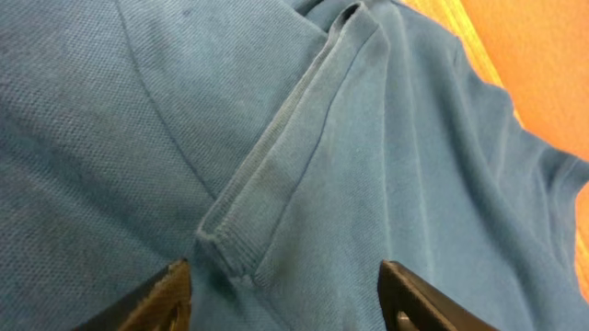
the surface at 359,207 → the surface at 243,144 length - 2.7 in
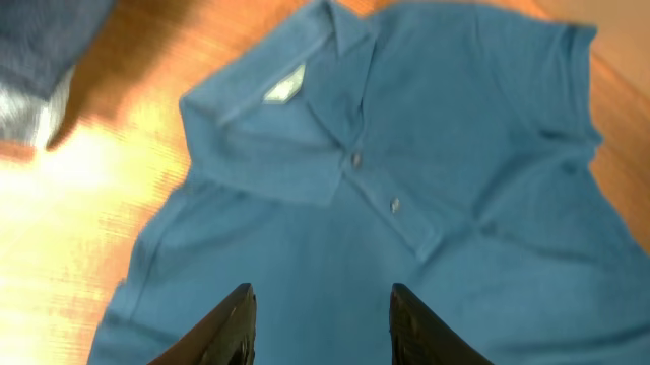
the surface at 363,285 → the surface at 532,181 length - 10.0 in
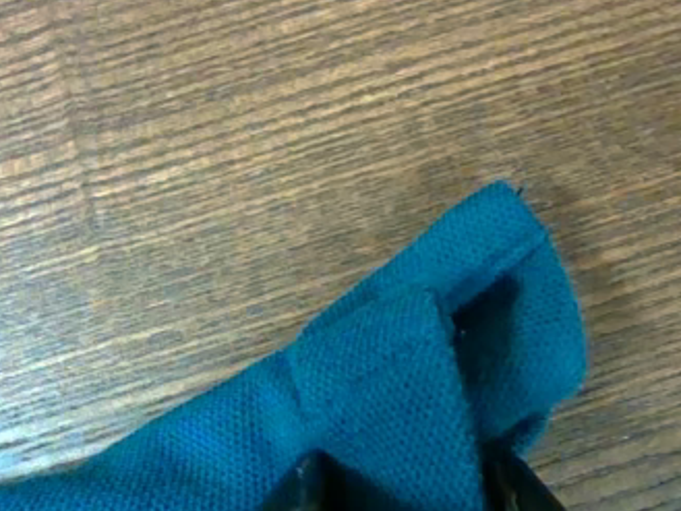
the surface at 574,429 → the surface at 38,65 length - 4.4 in
